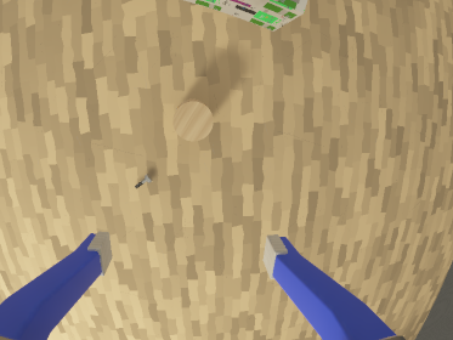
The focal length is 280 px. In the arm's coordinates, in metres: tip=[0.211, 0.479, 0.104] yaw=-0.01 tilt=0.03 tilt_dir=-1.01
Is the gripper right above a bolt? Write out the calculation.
Bolt: at (143, 181)
Spot straight below the gripper: (187, 159)
Error right in the picture: about -0.046 m
Error up in the picture: about -0.022 m
Picture right, in the arm's axes = (cos(yaw), sin(yaw)) = (cos(-0.01), sin(-0.01)) = (1.000, -0.010)
Picture up, in the arm's axes = (-sin(yaw), cos(yaw)) = (0.010, 1.000)
Move = error right * picture right + error up * picture up = -0.046 * (1.000, -0.010) + (-0.022) * (0.010, 1.000) = (-0.046, -0.022) m
New position = tip + move = (0.211, 0.479) + (-0.046, -0.022) = (0.165, 0.457) m
Distance to move = sqrt((-0.046)^2 + (-0.022)^2) = 0.051 m
Lined up (within 0.02 m)? 0.051 >= 0.02, so no
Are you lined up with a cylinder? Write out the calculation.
Cylinder: at (192, 120)
Spot straight below the gripper: (187, 159)
Error right in the picture: about 0.003 m
Error up in the picture: about 0.045 m
Picture right, in the arm's axes = (cos(yaw), sin(yaw)) = (cos(-0.01), sin(-0.01)) = (1.000, -0.010)
Picture up, in the arm's axes = (-sin(yaw), cos(yaw)) = (0.010, 1.000)
Move = error right * picture right + error up * picture up = 0.003 * (1.000, -0.010) + 0.045 * (0.010, 1.000) = (0.003, 0.045) m
New position = tip + move = (0.211, 0.479) + (0.003, 0.045) = (0.214, 0.524) m
Distance to move = sqrt(0.003^2 + 0.045^2) = 0.045 m
Lined up (within 0.02 m)? 0.045 >= 0.02, so no
